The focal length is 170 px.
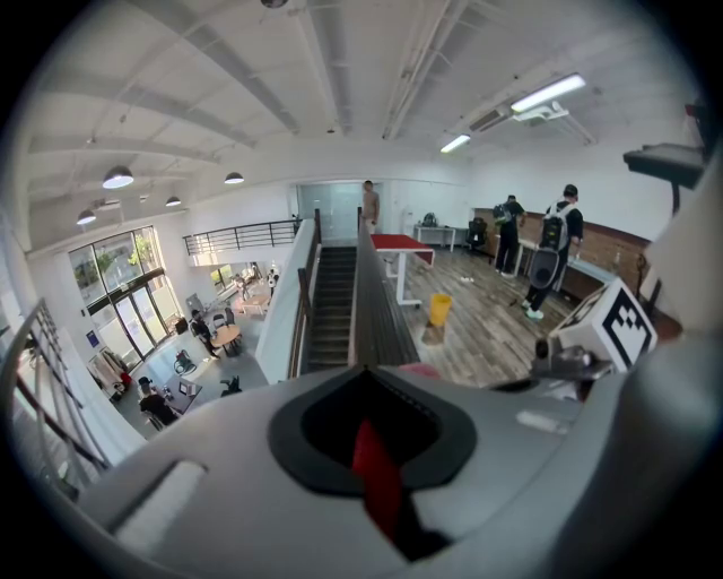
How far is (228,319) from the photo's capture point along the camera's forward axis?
4022mm

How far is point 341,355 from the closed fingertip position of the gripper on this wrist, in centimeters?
332.3

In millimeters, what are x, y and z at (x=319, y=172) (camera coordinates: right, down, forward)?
(-1191, -3110, 4124)

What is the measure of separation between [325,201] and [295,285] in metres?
3.667

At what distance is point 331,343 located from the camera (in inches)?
130.42

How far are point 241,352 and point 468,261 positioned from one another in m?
6.075

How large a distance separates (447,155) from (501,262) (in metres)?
3.526

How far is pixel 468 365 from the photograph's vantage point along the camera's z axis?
1041mm

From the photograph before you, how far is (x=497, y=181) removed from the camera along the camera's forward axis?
10.211 ft

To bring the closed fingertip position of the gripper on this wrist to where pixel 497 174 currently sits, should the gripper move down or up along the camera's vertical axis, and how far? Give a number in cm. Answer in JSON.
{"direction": "up", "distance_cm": 274.9}

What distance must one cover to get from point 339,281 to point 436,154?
4573 mm

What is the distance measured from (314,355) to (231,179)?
4.184 m

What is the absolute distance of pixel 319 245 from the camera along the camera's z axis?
4.535 meters

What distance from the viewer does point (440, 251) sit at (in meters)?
4.339

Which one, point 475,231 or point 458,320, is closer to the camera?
point 458,320

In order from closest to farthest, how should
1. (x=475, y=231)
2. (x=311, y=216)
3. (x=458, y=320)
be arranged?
(x=458, y=320)
(x=475, y=231)
(x=311, y=216)

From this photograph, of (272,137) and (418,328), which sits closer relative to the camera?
(418,328)

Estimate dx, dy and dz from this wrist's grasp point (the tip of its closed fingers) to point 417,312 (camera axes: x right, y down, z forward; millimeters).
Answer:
(574, 240, 1623)

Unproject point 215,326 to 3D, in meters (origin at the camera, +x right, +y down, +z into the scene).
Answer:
(-4.359, 1.227, 4.044)

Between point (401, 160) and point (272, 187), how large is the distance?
12.211 feet

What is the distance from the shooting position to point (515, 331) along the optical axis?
128.4 cm

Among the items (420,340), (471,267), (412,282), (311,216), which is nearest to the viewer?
(420,340)

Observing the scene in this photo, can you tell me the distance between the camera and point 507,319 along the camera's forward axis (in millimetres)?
1480

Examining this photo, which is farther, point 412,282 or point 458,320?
point 412,282

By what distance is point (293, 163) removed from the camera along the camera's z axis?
12.976 ft

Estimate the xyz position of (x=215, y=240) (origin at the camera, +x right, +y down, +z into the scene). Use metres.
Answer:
(-4.819, -1.465, 4.456)

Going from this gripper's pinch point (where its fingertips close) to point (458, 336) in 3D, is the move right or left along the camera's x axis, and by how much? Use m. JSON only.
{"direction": "right", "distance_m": 0.828}
